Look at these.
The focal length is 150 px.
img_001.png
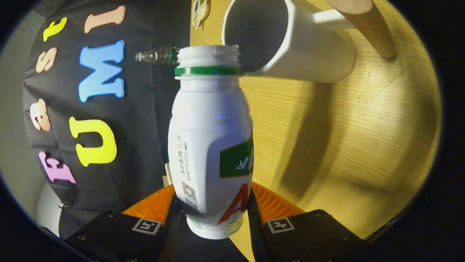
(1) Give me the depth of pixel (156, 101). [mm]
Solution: 710mm
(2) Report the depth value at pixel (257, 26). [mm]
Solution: 111mm
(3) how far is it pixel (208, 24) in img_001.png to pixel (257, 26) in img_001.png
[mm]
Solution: 373mm
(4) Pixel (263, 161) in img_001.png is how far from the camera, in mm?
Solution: 245mm
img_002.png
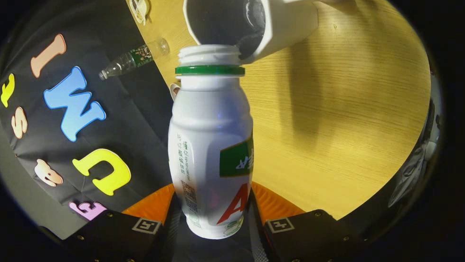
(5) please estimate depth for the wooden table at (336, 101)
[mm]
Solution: 152mm
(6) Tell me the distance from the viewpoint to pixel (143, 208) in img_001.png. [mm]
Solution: 82mm
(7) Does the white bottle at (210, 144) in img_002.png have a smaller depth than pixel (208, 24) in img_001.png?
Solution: yes
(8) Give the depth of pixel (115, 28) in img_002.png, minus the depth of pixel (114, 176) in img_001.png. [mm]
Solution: -226mm
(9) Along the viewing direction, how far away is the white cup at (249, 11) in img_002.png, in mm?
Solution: 124mm
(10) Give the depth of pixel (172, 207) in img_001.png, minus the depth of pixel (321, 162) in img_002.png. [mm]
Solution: -135mm
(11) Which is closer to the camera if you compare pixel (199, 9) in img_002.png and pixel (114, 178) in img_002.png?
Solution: pixel (199, 9) in img_002.png
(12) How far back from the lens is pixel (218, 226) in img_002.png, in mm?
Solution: 105mm
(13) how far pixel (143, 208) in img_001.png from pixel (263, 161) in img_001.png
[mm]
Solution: 198mm
